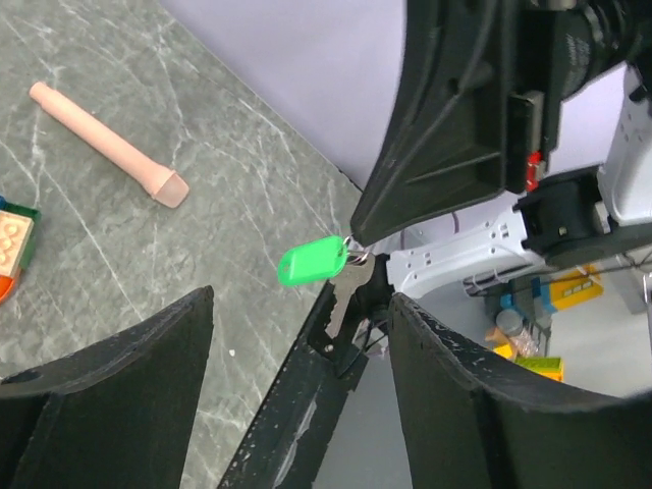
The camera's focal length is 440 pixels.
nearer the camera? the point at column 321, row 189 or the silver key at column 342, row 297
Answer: The silver key at column 342, row 297.
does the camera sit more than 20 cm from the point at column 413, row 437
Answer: No.
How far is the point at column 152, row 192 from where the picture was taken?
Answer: 59.4 cm.
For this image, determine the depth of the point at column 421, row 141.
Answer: 20.2 cm.
